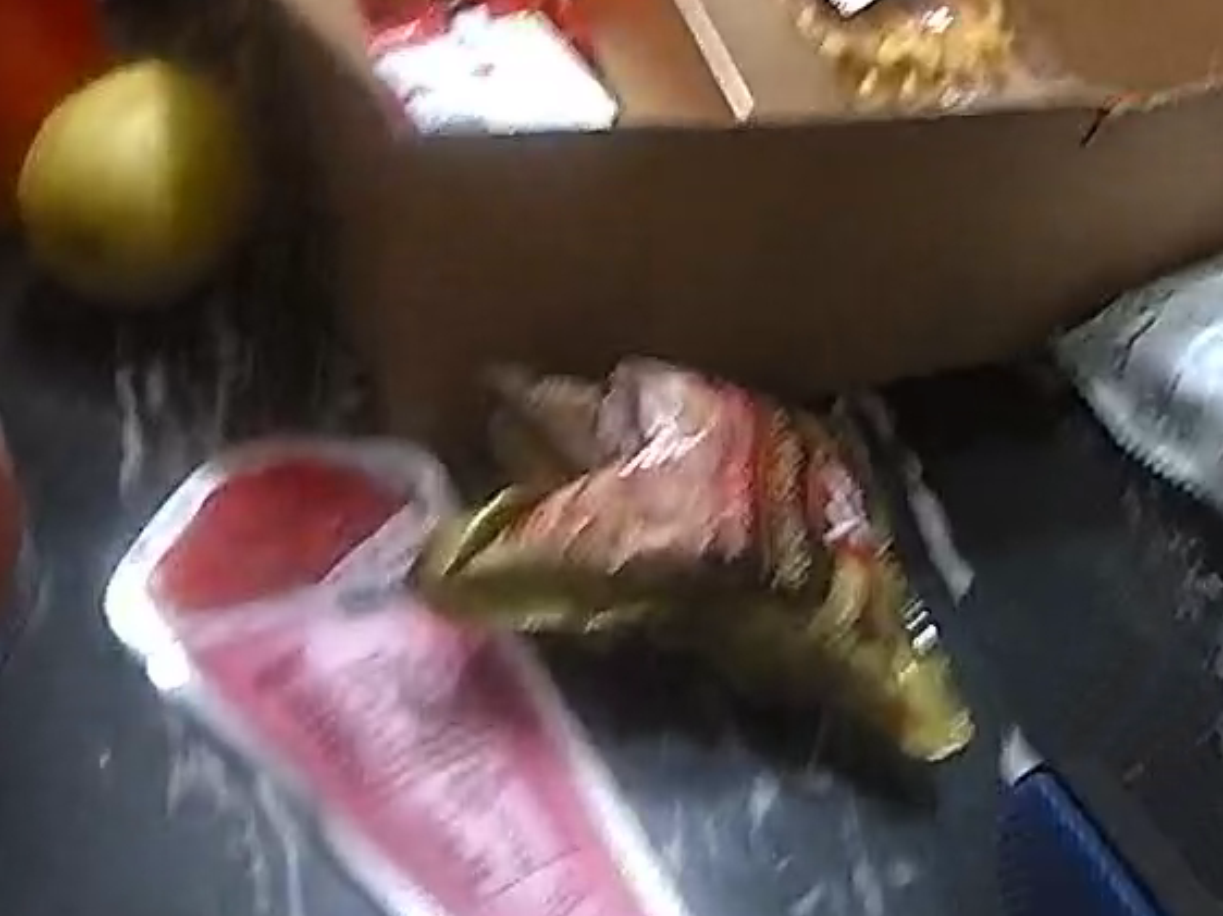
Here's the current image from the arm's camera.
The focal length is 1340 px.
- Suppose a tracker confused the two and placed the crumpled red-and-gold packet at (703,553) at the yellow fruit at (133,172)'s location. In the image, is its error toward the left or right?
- left
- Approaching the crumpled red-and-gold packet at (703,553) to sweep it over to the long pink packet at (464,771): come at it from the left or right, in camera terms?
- right
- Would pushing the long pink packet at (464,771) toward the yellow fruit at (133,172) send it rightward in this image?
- no
